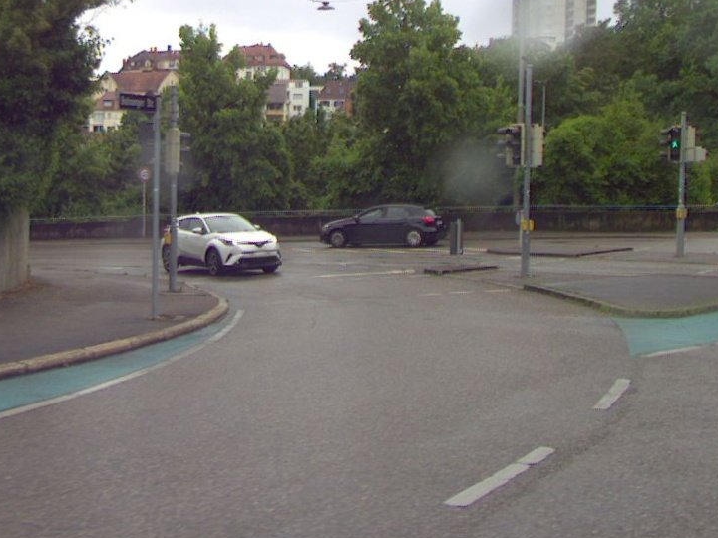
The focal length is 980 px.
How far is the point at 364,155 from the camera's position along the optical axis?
41.5 metres

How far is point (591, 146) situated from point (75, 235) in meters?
21.8

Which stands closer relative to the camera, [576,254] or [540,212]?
[576,254]

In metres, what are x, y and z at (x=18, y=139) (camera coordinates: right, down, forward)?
(-5.84, -2.11, 16.11)

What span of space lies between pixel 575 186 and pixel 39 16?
26.9 meters

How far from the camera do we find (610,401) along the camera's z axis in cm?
802

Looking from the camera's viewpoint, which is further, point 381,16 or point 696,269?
point 381,16

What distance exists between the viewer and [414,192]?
41.6m

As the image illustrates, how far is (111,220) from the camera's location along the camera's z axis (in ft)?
144

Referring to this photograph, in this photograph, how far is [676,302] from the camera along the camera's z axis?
47.1 feet

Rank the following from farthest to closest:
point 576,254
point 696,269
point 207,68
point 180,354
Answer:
point 207,68 > point 576,254 > point 696,269 > point 180,354

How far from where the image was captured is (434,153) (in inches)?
1618

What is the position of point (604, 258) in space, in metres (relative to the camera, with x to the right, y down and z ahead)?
(5.48, -0.27, 24.10)

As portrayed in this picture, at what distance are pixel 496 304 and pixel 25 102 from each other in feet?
27.5

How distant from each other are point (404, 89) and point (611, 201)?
8467 mm

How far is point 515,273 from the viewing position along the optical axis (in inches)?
828

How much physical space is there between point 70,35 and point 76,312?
19.0ft

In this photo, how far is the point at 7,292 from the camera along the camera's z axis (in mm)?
16154

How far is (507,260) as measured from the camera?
24.4 meters

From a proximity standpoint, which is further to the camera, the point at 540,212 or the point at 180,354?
the point at 540,212

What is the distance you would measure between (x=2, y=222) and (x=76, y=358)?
8.07 meters

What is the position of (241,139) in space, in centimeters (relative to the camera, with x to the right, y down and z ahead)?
(-517, -542, 4279)

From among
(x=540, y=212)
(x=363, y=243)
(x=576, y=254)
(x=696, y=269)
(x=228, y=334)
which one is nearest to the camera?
(x=228, y=334)
